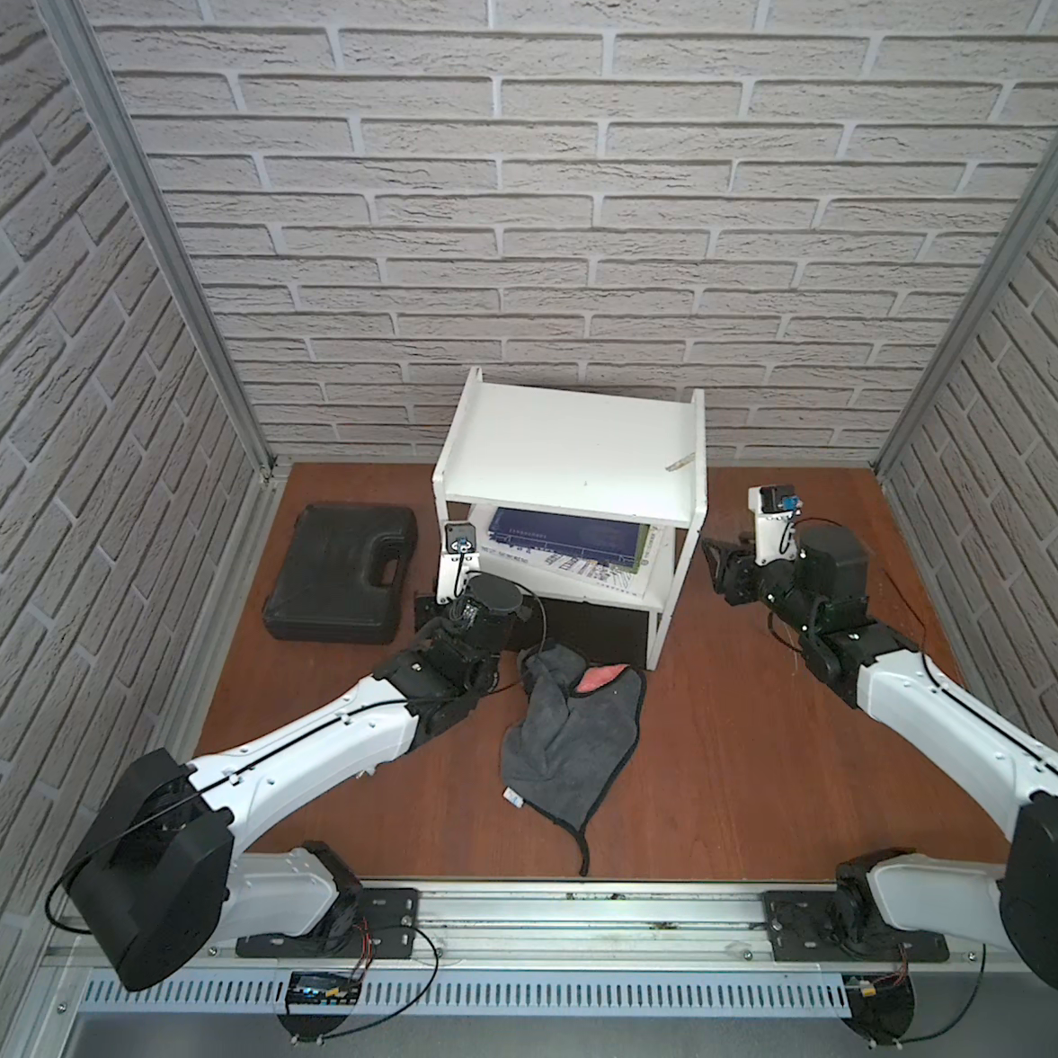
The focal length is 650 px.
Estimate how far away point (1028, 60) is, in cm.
76.4
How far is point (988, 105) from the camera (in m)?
0.804
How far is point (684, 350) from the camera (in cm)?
108.6
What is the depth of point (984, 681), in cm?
99.6
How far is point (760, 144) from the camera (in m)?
0.836
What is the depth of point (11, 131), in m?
0.662
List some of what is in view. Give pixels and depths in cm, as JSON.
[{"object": "aluminium base rail", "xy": [524, 953], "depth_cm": 74.5}, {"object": "black plastic tool case", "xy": [310, 575], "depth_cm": 100.2}]
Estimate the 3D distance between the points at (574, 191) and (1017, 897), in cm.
87.8
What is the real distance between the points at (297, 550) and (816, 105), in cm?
94.5
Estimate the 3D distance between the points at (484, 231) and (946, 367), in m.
0.768
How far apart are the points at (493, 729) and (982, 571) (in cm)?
77.4
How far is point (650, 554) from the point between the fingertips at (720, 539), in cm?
9.3
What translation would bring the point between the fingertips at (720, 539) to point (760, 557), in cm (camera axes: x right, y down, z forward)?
1.6, 1.8, -10.8
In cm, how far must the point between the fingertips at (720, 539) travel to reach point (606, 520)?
22.3
